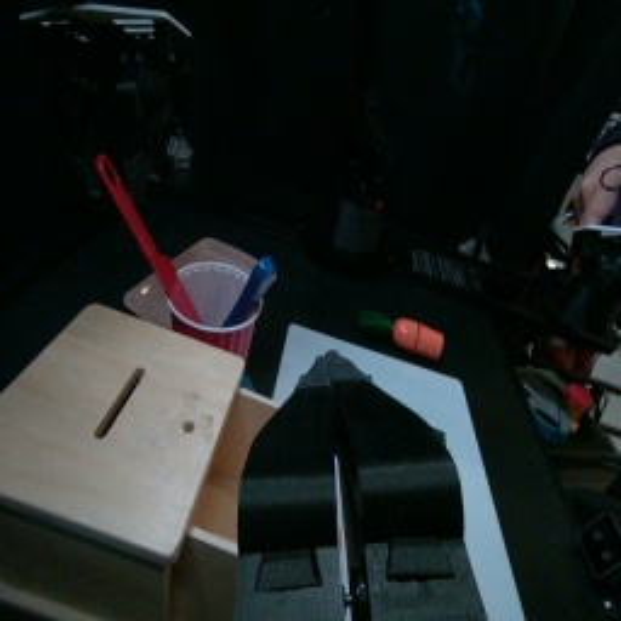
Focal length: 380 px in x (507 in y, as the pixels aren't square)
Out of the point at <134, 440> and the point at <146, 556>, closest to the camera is the point at <146, 556>.
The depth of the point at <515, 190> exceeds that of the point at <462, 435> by 38.2 cm.
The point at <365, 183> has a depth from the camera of 72.0 cm.
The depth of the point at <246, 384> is 44.8 cm.
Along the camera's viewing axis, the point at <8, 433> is 23.7 cm out.
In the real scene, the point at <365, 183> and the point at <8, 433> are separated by 61.9 cm, point to point.
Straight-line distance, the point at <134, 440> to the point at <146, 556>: 6.3 cm.
